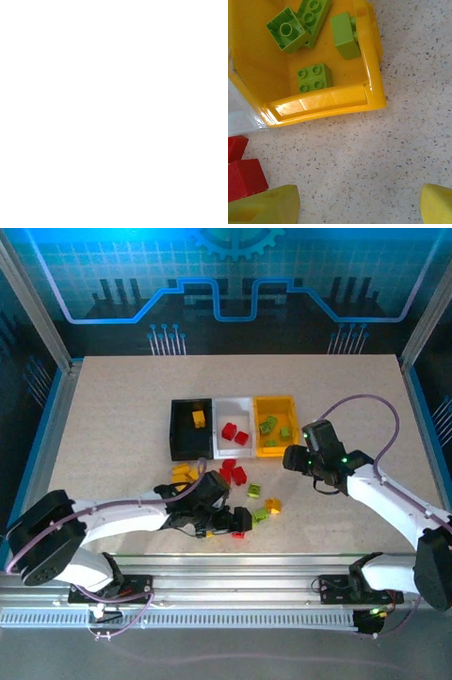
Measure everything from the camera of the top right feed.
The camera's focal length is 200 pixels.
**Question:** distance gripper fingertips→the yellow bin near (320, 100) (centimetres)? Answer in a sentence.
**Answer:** From the fingertips, the distance to the yellow bin near (320, 100) comes to 10.2 cm.

